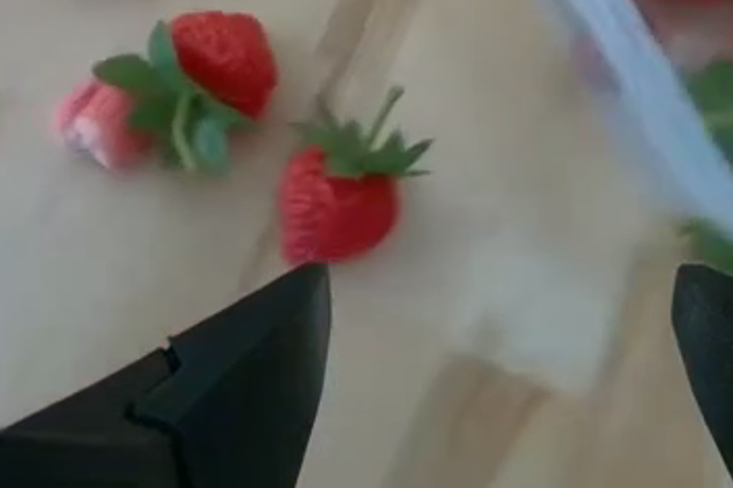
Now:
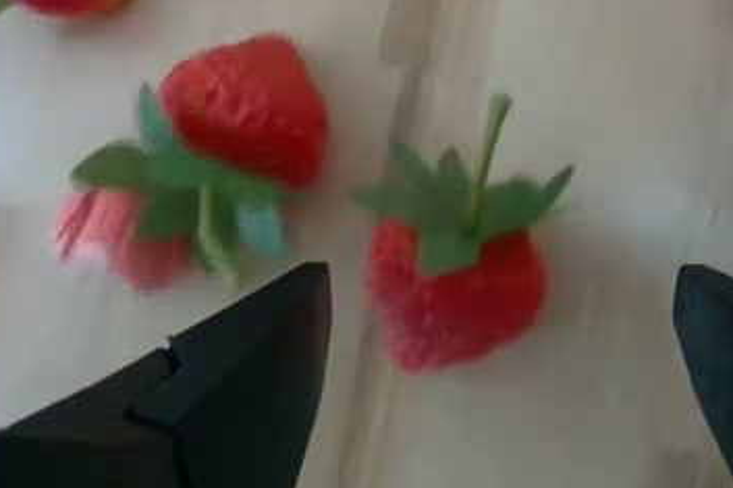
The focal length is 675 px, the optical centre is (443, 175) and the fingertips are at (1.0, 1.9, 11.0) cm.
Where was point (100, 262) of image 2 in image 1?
[92, 135]
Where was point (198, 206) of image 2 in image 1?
[174, 112]
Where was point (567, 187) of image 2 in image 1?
[425, 154]
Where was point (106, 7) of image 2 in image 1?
out of view
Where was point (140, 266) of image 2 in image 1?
[119, 146]
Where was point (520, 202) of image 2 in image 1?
[392, 155]
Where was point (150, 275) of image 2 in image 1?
[125, 154]
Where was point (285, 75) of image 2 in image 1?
[257, 43]
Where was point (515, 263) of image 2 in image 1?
[379, 197]
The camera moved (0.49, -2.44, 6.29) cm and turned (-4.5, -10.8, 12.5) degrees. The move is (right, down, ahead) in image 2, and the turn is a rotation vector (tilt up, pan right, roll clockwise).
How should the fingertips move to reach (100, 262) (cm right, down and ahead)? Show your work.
In image 1: (92, 135)
Lens distortion: small
Without the rotation = (92, 135) rotated by (4.5, 10.8, -12.5) degrees = (233, 145)
Disparity in x = 233 - 100 = 133 px
Pixels from centre = 233 - 443 = -210 px
Depth = (focal length · move right - pixels from centre · move ahead) / disparity = (675 · 0.49 - (-210) · 6.29) / 133 = (330.75 - (-1320.9)) / 133 = 1651.65 / 133 = 12.4 cm
Right of the camera = (x - centre x) · depth / focal length = (100 - 443) · 12.4 / 675 = -6.3 cm
Down from the camera = (y - centre y) · depth / focal length = (262 - 175) · 12.4 / 675 = 1.6 cm
From the fingertips = (right, down, depth) - fingertips = (-6.3, 1.6, 12.4) - (1.0, 1.9, 11.0) = (-7.3, -0.3, 1.4) cm
Between the fingers? no
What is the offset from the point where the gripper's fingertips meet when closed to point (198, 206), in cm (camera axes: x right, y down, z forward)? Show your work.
In image 1: (174, 112)
Lens distortion: small
Without the rotation = (174, 112) rotated by (4.5, 10.8, -12.5) degrees = (298, 107)
Disparity in x = 298 - 198 = 100 px
Pixels from centre = 298 - 443 = -145 px
Depth = (focal length · move right - pixels from centre · move ahead) / disparity = (675 · 0.49 - (-145) · 6.29) / 100 = (330.75 - (-912.05)) / 100 = 1242.8 / 100 = 12.4 cm
Right of the camera = (x - centre x) · depth / focal length = (198 - 443) · 12.4 / 675 = -4.5 cm
Down from the camera = (y - centre y) · depth / focal length = (206 - 175) · 12.4 / 675 = 0.6 cm
From the fingertips = (right, down, depth) - fingertips = (-4.5, 0.6, 12.4) - (1.0, 1.9, 11.0) = (-5.5, -1.3, 1.4) cm
Between the fingers? no
